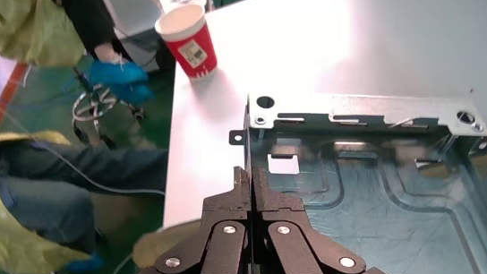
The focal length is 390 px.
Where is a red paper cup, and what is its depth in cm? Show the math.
Pixel: (180, 26)
Endpoints: (173, 9), (214, 69)
Size in pixels = √((214 − 173)² + (69 − 9)²) = 73 px
Actual size ≈ 11.9 cm
Distance = focal length × actual size / size in pixels = 390 × 11.9 / 73 = 63.6 cm
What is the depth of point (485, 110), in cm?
43.0
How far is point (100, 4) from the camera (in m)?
1.616
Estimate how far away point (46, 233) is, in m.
1.120
